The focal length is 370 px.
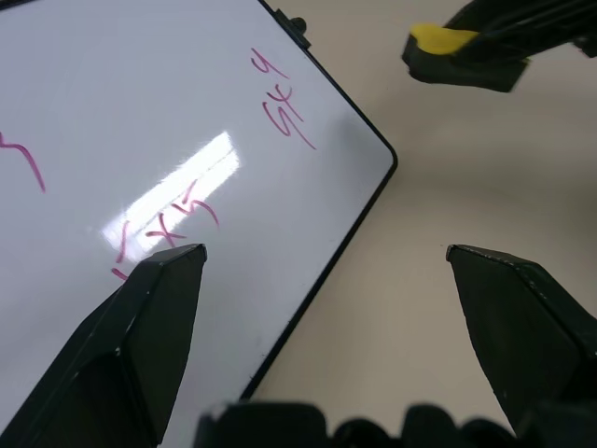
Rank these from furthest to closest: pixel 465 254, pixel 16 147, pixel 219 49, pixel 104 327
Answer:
pixel 219 49
pixel 16 147
pixel 465 254
pixel 104 327

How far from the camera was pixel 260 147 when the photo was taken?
212 mm

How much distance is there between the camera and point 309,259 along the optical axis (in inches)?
8.23

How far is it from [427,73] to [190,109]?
0.13 m

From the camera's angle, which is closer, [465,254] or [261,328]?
[465,254]

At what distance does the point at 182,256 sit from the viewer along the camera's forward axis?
3.38 inches

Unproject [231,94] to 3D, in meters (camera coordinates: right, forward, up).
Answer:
(-0.038, 0.212, 0.076)

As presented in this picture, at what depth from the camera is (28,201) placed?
143 mm

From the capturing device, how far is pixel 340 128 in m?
0.25

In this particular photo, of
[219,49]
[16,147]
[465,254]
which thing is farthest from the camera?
[219,49]

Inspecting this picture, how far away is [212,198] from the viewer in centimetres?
18.6

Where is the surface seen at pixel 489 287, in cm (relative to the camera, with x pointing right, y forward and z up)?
(4.3, 8.3, -1.4)

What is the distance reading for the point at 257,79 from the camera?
0.23 m

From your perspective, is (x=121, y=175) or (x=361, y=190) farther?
(x=361, y=190)

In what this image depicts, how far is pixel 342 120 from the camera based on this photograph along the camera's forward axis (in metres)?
0.26

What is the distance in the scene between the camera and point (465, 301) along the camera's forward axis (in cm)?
9.5

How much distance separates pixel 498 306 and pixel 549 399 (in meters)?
0.02

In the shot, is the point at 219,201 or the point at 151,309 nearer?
the point at 151,309

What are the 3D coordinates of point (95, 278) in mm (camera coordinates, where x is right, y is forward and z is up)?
(-82, 147, -21)

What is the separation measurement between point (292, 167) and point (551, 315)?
17.1 centimetres

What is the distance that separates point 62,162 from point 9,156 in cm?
1.8

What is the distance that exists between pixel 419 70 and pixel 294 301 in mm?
142

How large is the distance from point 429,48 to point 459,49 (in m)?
0.01
